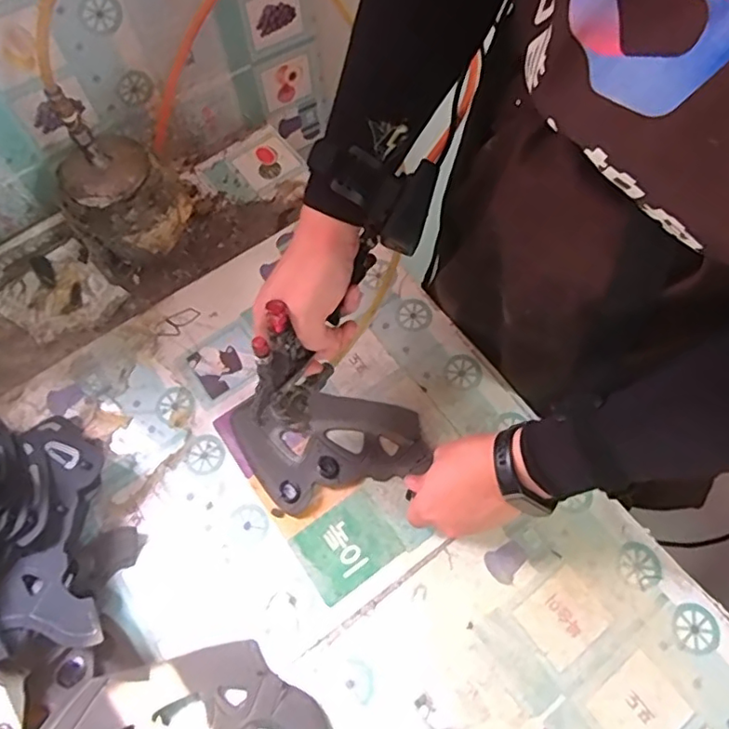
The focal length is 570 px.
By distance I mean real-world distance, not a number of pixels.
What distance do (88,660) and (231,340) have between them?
318 mm

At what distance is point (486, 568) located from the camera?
51.9 centimetres

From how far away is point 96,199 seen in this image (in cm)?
56.5

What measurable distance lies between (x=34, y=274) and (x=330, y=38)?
459mm

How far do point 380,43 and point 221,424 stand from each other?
0.379 meters

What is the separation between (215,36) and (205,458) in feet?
1.519

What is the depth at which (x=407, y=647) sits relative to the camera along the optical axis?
0.501m

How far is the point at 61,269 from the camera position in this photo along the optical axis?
67.8 centimetres

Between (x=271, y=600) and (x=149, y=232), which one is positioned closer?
(x=271, y=600)

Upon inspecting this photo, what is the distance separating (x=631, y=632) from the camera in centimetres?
49.2

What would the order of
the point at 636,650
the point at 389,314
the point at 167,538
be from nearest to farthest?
the point at 636,650 → the point at 167,538 → the point at 389,314

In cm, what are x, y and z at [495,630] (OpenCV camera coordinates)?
(11.5, 23.2, 50.0)

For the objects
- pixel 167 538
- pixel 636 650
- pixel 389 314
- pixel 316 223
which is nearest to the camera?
pixel 316 223

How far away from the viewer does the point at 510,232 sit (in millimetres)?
421

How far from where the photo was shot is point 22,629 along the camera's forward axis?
494mm

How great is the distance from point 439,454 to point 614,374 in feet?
0.505

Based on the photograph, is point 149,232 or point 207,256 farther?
point 207,256

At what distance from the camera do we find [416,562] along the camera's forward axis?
529mm

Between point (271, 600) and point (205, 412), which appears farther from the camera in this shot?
point (205, 412)

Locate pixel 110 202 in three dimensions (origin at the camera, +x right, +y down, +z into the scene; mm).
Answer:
(-246, -158, 567)

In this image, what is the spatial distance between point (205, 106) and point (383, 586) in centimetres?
58.5

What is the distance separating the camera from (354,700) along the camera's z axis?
491 mm

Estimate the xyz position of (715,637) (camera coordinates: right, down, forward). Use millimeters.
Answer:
(302, 235, 484)
